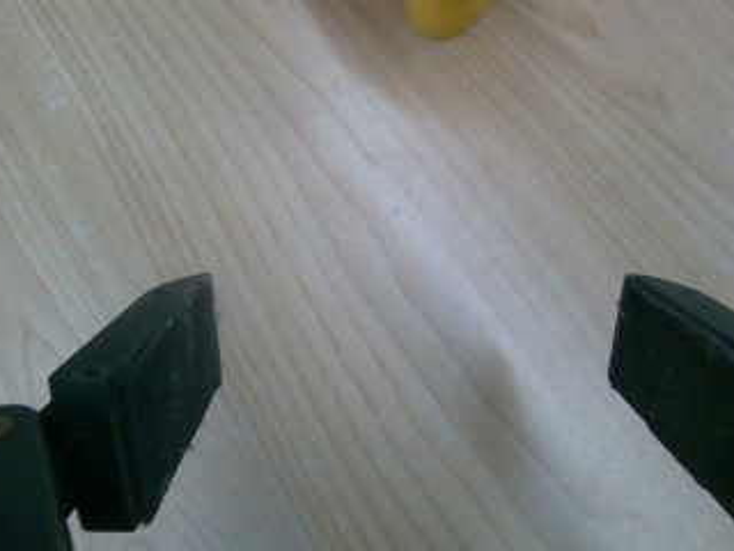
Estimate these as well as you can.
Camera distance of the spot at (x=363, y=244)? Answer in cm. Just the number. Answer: 16.5
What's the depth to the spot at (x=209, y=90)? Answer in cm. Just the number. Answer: 18.4
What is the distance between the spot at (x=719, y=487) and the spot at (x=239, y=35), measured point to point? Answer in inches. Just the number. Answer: 7.8
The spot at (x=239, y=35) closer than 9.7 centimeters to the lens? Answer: No
